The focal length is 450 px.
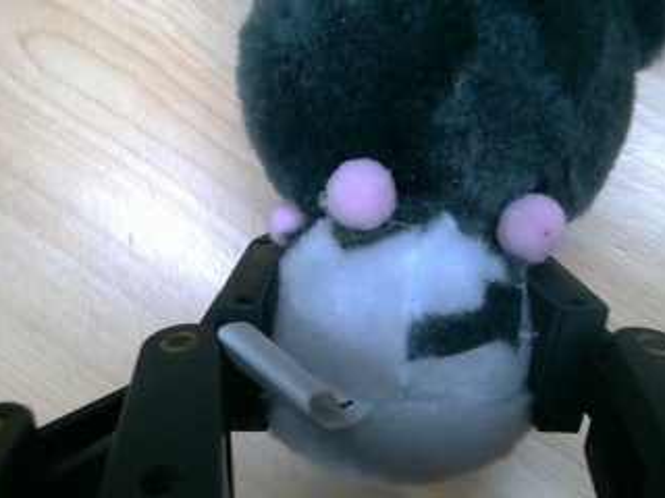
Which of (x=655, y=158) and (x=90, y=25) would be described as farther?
(x=90, y=25)

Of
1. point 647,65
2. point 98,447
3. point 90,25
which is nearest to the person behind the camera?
point 98,447

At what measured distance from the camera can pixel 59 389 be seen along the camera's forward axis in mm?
133

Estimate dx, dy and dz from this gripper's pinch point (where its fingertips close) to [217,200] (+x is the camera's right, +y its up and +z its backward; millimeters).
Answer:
(-45, 22, -12)

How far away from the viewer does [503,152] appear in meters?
0.07

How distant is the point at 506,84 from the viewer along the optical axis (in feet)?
0.22

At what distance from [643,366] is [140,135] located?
126 mm

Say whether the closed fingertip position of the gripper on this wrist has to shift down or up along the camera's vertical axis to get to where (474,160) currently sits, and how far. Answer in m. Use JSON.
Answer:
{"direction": "up", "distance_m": 0.022}

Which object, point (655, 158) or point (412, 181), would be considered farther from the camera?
point (655, 158)

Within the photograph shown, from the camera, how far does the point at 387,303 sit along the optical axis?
0.07 metres

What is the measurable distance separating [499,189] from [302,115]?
34mm

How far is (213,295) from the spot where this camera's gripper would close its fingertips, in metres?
0.05

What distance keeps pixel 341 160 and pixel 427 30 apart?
2.3cm

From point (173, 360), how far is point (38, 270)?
0.291ft

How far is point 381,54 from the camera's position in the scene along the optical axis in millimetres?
67

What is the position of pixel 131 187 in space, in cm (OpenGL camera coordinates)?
(-5.5, 1.7, -12.7)

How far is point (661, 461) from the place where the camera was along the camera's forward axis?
0.166 ft

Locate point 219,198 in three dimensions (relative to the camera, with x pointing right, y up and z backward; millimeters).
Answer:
(-31, 14, -124)

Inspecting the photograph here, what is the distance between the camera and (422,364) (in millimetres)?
71

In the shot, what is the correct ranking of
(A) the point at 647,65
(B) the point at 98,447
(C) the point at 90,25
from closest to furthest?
(B) the point at 98,447 → (A) the point at 647,65 → (C) the point at 90,25

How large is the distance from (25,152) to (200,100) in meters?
0.05

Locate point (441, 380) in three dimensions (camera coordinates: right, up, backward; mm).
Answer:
(18, -21, -72)

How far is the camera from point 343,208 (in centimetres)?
7.1

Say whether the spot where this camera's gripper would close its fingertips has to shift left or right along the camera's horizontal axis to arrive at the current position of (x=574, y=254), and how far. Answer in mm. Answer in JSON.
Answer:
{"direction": "right", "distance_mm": 47}

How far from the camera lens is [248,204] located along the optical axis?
12.2 cm
